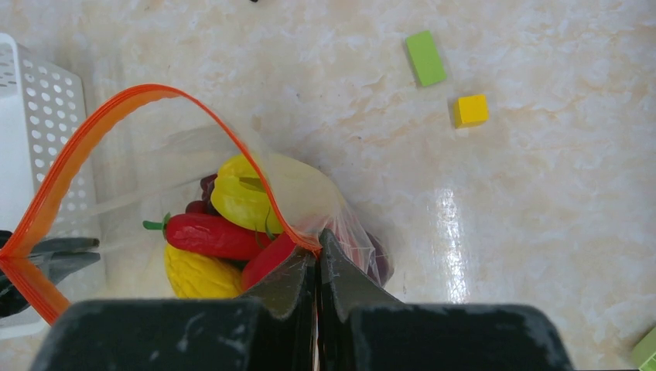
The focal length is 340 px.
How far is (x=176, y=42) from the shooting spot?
1.292 ft

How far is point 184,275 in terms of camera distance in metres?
0.24

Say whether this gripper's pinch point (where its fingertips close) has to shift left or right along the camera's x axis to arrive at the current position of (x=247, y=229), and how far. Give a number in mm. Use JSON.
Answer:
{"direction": "left", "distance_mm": 56}

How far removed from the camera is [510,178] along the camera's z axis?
333mm

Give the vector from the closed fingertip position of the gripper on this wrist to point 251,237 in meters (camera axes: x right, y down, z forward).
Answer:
(-0.053, 0.016, 0.099)

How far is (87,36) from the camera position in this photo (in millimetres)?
412

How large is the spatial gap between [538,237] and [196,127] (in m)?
0.38

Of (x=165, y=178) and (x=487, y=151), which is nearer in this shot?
(x=487, y=151)

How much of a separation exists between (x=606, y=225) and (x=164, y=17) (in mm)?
529

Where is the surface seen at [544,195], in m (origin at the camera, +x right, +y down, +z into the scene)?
(0.214, 0.008, 0.327)

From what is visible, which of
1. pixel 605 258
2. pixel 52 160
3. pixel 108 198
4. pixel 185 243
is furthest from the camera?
pixel 108 198

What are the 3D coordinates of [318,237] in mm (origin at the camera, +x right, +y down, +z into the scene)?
(-4, 19, 130)

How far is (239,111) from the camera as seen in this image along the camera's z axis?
0.38 meters

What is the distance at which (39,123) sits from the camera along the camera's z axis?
1.100 ft

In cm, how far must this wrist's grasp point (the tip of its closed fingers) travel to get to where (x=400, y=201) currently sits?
21.4

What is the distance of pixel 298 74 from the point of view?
1.214 feet

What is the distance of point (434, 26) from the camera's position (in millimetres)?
351

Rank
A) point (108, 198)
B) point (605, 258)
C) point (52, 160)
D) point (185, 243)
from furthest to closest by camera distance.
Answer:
point (108, 198), point (52, 160), point (605, 258), point (185, 243)

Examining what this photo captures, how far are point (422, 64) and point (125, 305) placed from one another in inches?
13.81

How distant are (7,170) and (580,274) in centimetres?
66.5

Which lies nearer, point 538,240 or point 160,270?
point 538,240

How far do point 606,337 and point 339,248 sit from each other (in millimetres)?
347

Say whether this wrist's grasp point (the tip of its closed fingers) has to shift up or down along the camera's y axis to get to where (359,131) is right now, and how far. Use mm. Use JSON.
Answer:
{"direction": "up", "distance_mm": 81}

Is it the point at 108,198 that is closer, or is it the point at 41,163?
the point at 41,163

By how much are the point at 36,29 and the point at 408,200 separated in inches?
20.06

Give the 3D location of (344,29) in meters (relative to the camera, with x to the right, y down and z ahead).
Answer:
(0.018, -0.173, 0.365)

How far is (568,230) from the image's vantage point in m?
0.32
